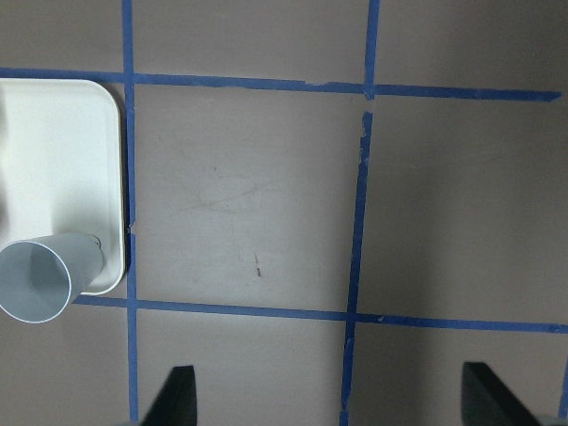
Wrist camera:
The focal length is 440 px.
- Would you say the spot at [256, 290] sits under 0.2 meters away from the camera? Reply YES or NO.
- NO
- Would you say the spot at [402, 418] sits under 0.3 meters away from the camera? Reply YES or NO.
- NO
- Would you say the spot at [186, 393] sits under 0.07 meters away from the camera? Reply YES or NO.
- NO
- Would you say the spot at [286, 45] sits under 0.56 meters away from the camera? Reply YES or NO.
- YES
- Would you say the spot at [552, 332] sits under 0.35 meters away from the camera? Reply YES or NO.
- NO
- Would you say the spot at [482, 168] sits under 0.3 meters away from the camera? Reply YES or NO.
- NO
